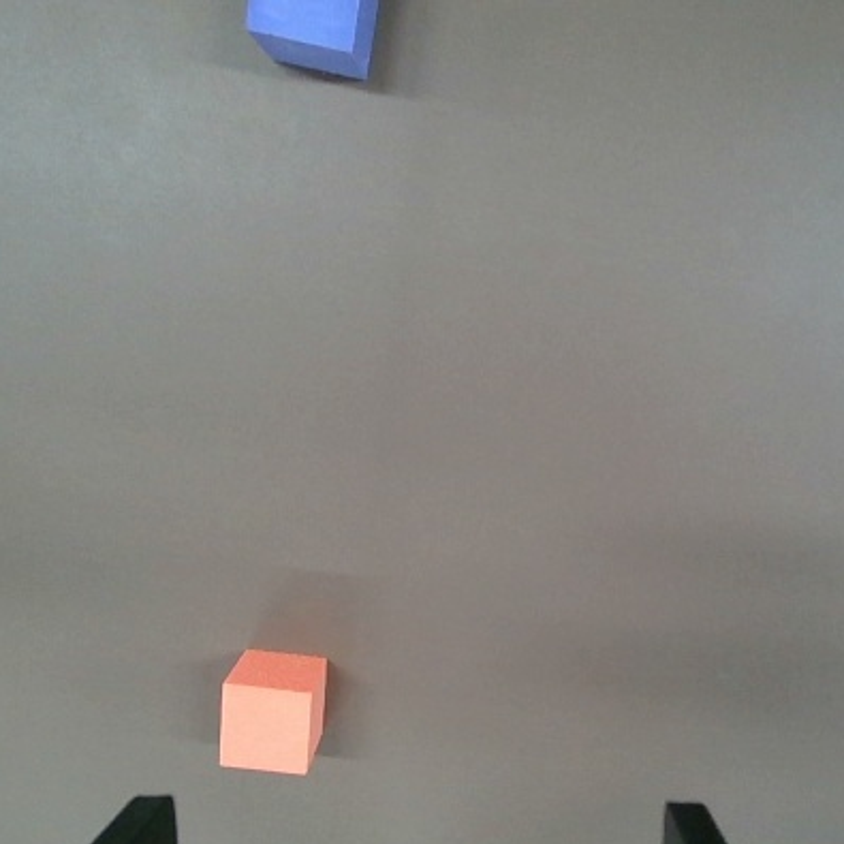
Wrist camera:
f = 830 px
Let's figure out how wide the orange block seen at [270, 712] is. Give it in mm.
Close to 69 millimeters.
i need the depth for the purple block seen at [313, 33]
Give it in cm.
44.9 centimeters, roughly.
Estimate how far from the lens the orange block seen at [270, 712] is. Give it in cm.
56.0 centimeters, roughly.
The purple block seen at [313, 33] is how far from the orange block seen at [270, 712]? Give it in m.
About 0.416 meters.
